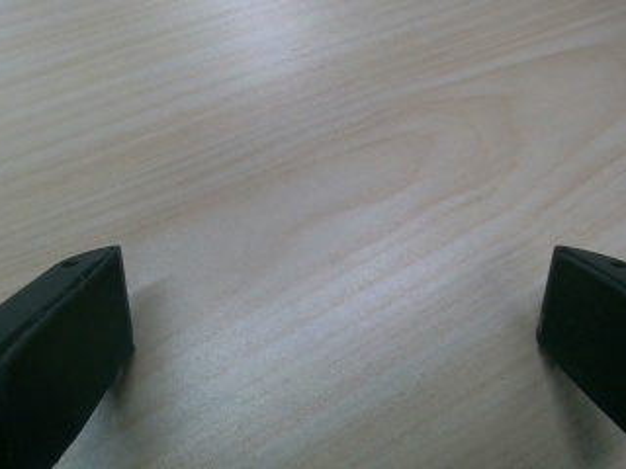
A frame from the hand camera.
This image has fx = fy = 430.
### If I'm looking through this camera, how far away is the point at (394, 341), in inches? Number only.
4.8

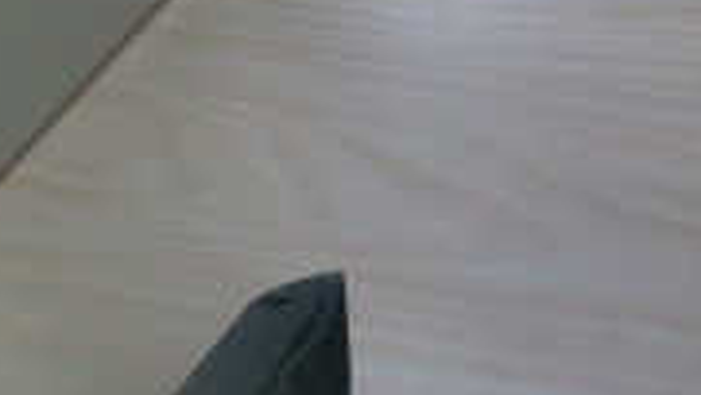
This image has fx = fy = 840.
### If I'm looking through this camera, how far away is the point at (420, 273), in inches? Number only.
7.6

